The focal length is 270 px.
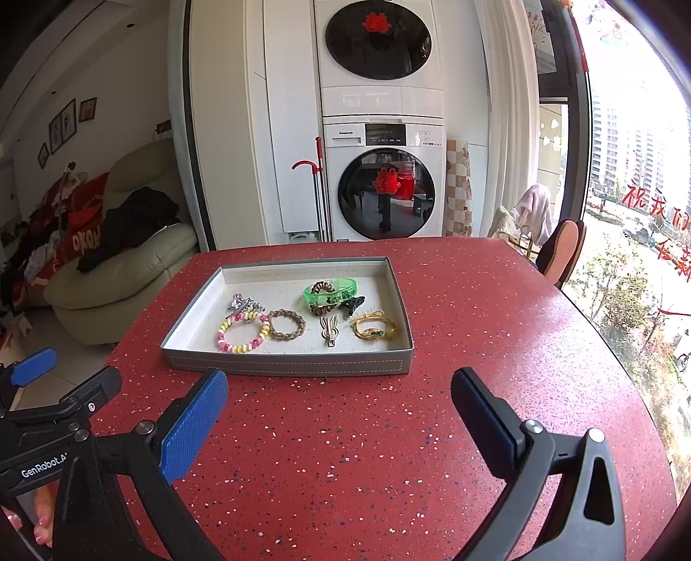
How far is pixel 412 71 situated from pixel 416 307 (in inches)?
47.92

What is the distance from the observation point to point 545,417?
187mm

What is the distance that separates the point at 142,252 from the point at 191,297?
68.3cm

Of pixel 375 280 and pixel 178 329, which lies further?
pixel 375 280

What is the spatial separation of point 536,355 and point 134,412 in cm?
49.2

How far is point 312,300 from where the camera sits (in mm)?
346

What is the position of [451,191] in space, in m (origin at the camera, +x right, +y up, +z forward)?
(0.610, 0.559, 1.271)

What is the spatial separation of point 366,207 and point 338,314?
107.0cm

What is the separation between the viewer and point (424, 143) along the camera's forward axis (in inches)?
43.10

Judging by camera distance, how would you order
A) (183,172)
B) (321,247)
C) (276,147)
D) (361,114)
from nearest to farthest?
(321,247) < (183,172) < (361,114) < (276,147)

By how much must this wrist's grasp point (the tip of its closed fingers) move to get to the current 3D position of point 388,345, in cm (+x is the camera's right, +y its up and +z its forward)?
(5.6, -2.1, 17.0)

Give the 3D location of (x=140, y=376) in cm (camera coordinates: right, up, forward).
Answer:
(-26.7, -11.0, 27.3)

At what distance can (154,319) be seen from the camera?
0.382 meters

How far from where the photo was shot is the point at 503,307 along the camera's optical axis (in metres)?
0.344

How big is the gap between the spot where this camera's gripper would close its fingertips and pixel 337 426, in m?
0.124

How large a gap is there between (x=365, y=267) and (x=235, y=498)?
367 mm

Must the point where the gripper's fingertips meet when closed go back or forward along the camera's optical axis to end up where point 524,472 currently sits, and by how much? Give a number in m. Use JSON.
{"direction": "back", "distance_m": 0.084}

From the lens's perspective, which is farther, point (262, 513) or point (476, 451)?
point (476, 451)

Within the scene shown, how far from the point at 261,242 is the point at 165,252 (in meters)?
0.429

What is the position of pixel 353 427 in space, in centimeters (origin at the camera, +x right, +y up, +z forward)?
(1.4, -12.0, 21.9)

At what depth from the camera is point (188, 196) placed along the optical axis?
1010 millimetres

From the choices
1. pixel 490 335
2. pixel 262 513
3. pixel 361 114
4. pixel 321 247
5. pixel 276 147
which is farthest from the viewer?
pixel 276 147

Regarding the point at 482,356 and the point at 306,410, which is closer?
the point at 306,410

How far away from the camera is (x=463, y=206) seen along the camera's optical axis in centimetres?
130.0

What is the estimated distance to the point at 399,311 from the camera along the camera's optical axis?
1.045 feet

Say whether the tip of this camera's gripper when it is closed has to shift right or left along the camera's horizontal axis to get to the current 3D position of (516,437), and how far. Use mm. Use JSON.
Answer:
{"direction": "right", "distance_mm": 53}

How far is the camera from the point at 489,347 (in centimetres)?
28.2
